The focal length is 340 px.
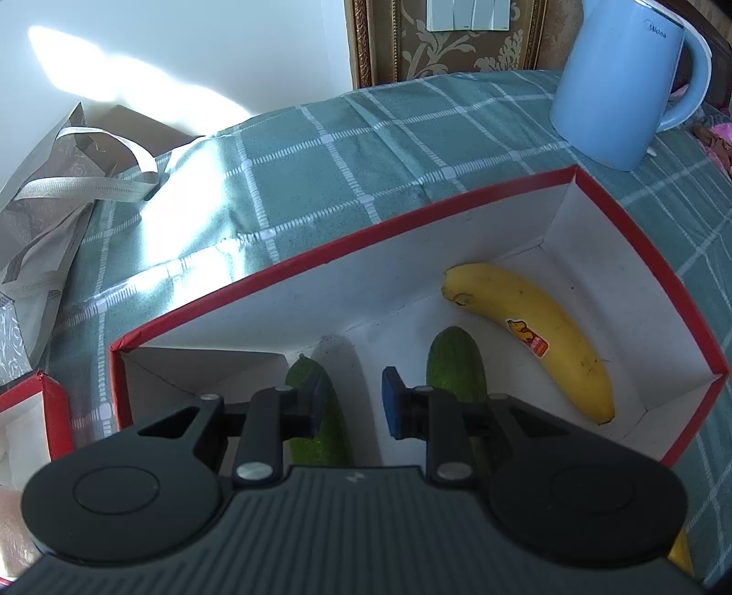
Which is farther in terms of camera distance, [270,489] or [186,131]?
[186,131]

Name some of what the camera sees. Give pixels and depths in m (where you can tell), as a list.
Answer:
- big red box [320, 267]: 0.168 m
- banana [549, 338]: 0.191 m
- paper bag [55, 196]

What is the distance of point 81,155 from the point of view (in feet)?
1.12

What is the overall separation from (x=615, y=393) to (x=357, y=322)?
204mm

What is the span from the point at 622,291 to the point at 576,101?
0.873ft

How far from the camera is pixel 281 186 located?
312mm

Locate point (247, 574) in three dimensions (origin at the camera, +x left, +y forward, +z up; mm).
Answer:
(16, 35, -41)

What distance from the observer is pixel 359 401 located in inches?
8.26

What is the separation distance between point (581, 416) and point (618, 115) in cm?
33.5

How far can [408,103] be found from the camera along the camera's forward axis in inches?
15.04

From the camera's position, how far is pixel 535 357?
20.2cm

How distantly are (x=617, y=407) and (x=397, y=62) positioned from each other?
0.53 meters

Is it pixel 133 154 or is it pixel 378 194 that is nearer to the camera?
pixel 378 194

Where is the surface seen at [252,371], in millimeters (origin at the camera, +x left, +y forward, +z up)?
(70, 222, -55)

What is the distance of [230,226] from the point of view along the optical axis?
292 mm

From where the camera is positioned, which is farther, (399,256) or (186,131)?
(186,131)

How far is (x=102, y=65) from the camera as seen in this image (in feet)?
1.05

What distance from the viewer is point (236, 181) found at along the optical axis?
12.72 inches
